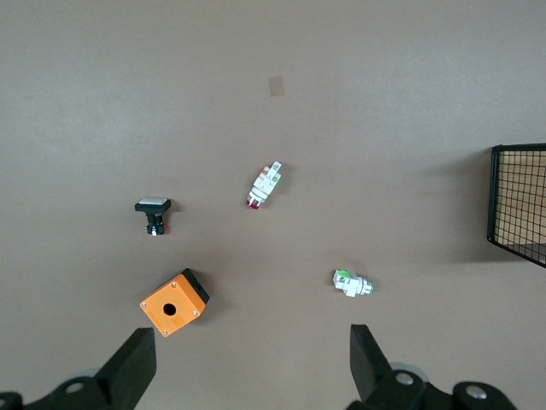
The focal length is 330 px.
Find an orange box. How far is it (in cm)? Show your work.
Pixel: (177, 303)
Edges: (152, 321), (201, 286)
Size in the image = √((201 - 152)² + (321 - 286)²) = 60 px
Real size ≈ 9.7 cm
Distance = focal length · real size / size in the image = 330 · 9.7 / 60 = 53.3 cm
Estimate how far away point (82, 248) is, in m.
0.597
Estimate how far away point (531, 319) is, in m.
0.570
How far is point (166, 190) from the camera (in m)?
0.568
